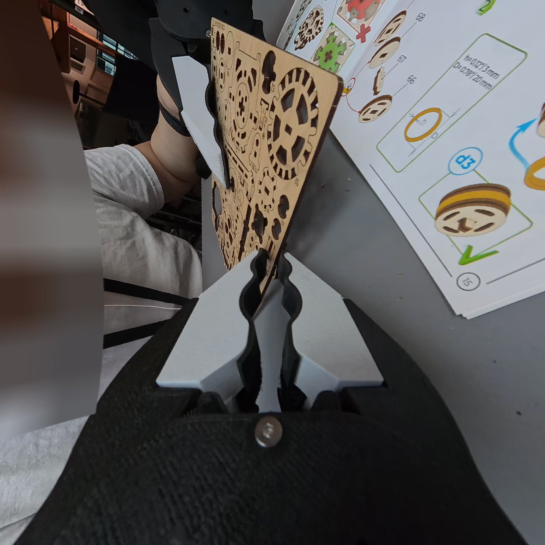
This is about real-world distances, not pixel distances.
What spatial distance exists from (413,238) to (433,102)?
58 millimetres

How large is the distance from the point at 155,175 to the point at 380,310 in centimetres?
41.9

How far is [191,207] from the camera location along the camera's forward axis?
10.572 ft

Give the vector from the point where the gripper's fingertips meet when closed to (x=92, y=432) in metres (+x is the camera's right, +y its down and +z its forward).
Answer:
(-0.041, 0.051, -0.099)

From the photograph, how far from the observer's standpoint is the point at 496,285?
7.4cm

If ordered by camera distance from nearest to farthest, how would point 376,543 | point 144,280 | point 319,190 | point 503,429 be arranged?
point 376,543 < point 503,429 < point 319,190 < point 144,280

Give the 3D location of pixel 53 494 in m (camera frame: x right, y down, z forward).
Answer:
(-0.043, 0.044, 0.045)

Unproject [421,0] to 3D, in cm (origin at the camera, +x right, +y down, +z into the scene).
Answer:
(6.8, -12.5, 10.5)

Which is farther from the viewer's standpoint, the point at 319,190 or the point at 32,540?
the point at 319,190

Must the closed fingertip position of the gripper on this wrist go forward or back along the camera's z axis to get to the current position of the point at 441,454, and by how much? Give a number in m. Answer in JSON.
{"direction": "back", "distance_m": 0.103}

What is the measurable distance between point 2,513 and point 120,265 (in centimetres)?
23.3

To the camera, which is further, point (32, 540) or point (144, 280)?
point (144, 280)

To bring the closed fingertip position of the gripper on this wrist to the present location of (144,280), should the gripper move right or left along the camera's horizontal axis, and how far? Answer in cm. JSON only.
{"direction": "left", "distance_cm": 17.5}

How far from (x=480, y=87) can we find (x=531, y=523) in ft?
0.453

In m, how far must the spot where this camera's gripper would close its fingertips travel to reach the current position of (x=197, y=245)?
2.897

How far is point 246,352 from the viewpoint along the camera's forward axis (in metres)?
0.072

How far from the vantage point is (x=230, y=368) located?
68 millimetres

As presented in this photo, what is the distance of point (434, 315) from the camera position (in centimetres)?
8.7

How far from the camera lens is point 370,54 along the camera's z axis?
0.411ft

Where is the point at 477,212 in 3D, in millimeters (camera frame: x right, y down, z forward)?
(72, -21, 81)

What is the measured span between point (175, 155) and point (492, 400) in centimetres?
45.3

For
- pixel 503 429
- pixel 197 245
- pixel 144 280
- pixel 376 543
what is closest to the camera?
pixel 376 543

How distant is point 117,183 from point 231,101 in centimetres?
29.0

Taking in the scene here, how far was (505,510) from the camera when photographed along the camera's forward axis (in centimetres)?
6.6

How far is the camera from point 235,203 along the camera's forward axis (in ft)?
0.612

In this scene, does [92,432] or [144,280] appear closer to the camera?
[92,432]

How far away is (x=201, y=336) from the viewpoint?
7.8cm
